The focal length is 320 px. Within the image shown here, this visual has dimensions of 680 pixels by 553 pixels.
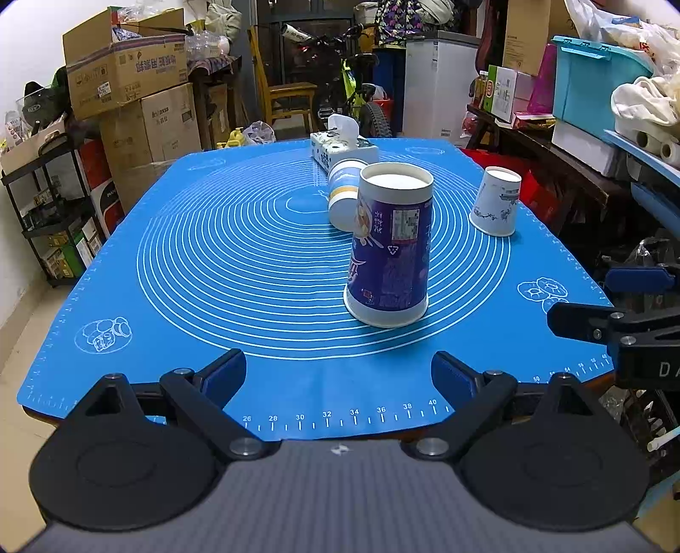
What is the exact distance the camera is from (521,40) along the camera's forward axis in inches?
30.74

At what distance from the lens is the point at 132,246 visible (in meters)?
0.381

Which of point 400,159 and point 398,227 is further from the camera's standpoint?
point 400,159

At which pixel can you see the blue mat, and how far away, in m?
(191, 277), 0.330 m

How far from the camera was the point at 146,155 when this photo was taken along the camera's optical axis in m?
0.921

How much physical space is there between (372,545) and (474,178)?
609 millimetres

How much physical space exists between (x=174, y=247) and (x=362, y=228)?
27.3 centimetres

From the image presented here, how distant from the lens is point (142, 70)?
0.752 meters

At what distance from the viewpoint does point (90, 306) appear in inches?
11.43

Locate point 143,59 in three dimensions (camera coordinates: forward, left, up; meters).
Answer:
(0.733, 0.677, 0.750)

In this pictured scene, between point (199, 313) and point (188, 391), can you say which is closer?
point (188, 391)

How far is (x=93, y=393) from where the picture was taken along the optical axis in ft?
0.230

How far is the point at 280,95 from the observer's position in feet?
6.246

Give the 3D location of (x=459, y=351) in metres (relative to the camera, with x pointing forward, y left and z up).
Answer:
(0.251, -0.100, -0.061)

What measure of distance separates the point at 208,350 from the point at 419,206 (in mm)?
207

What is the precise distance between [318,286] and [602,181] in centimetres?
77.2

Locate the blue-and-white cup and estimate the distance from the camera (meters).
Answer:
[344, 191], 0.366 meters

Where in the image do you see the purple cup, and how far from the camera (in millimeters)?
(389, 251), 232 millimeters

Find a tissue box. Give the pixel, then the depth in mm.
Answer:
(340, 146), 503 mm

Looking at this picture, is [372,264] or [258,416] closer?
[258,416]

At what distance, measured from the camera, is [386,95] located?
208.6cm
